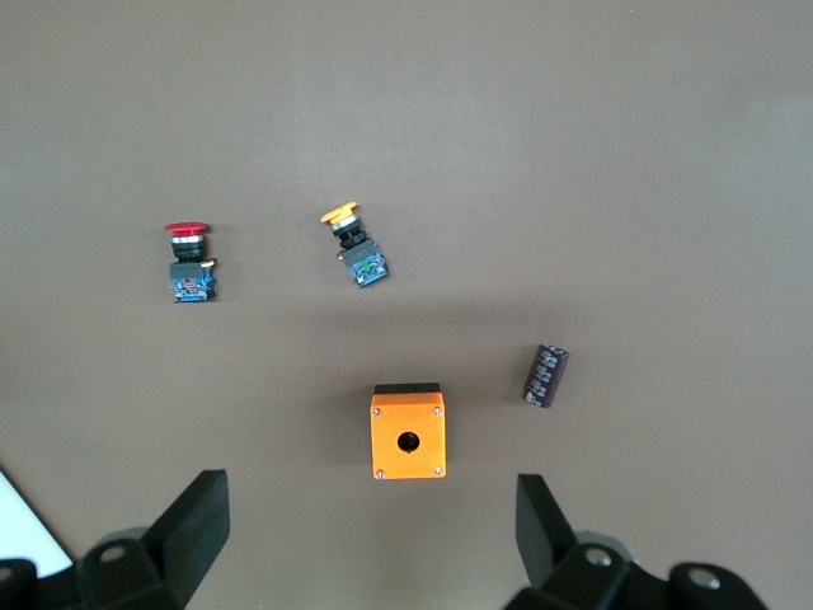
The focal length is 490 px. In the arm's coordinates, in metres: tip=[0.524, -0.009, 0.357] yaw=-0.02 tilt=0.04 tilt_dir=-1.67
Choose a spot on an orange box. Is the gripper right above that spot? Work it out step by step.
Orange box: at (408, 412)
Where the gripper would land: (397, 312)
Gap right in the picture ≈ 0.011 m
Gap up in the picture ≈ -0.090 m
Picture right, in the arm's axes = (cos(yaw), sin(yaw)) = (cos(-0.02), sin(-0.02)) = (1.000, -0.020)
Picture up, in the arm's axes = (-sin(yaw), cos(yaw)) = (0.020, 1.000)
Move = gap right * picture right + gap up * picture up = 0.011 * (1.000, -0.020) + (-0.090) * (0.020, 1.000) = (0.009, -0.090) m
New position = tip + move = (0.524, -0.009) + (0.009, -0.090) = (0.533, -0.099) m
Distance to move = sqrt(0.009^2 + (-0.090)^2) = 0.090 m
Lined up (within 0.02 m)? 0.090 >= 0.02, so no
